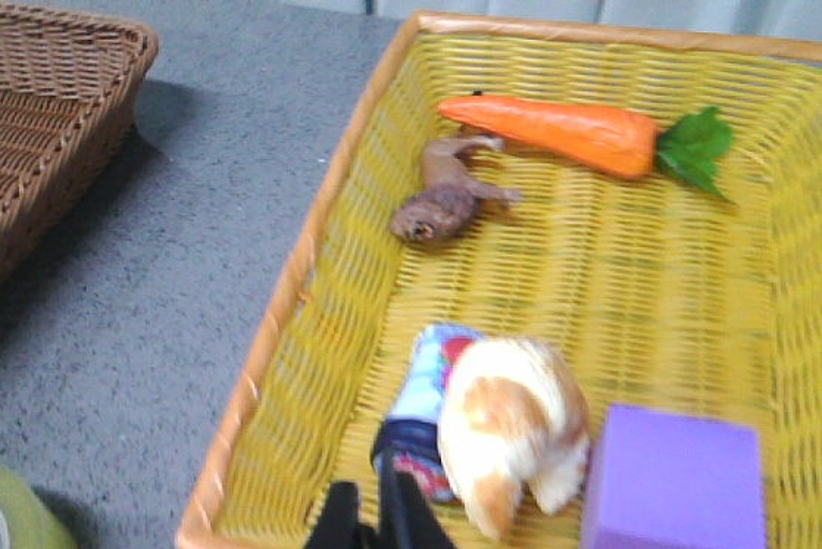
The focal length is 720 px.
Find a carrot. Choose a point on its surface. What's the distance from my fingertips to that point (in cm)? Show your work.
Where the fingertips would meet: pixel (380, 535), depth ≈ 11.7 cm
Carrot: pixel (619, 140), depth ≈ 44.9 cm
Forward = object depth − fingertip depth = 44.9 − 11.7 = 33.2 cm
Right of the fingertips ≈ 15.6 cm
Down from the fingertips ≈ -15.2 cm
Straight-line distance = √(forward² + right² + down²) = √(33.2² + 15.6² + (-15.2)²) = 39.7 cm
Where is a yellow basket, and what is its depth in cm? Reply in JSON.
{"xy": [684, 300], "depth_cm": 42.1}
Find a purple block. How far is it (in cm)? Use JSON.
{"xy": [675, 501], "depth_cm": 28.3}
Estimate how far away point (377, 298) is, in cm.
42.6
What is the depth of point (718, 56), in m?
0.460
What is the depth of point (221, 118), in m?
0.565
